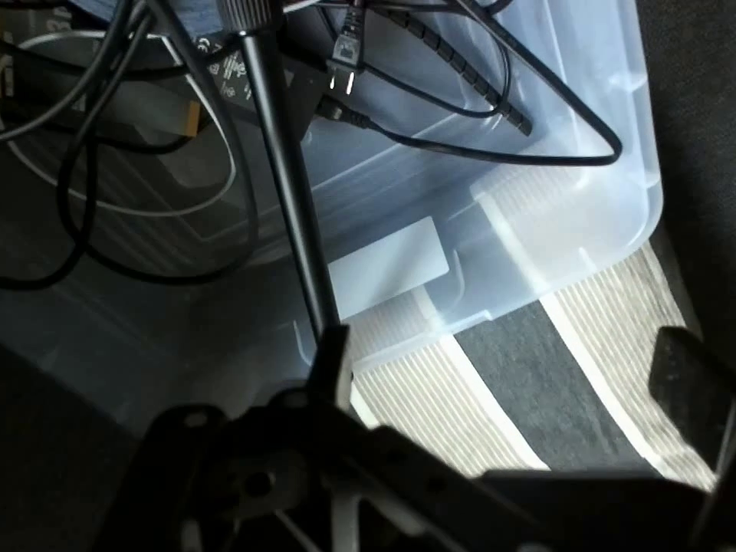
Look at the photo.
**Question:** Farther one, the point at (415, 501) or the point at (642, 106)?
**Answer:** the point at (642, 106)

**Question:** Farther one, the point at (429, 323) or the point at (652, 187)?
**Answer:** the point at (429, 323)

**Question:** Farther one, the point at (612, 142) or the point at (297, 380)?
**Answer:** the point at (297, 380)

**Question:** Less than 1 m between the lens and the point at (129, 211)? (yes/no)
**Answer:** yes

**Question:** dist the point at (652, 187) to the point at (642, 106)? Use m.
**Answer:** 0.052 m

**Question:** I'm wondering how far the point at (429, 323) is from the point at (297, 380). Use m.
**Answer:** 0.100 m

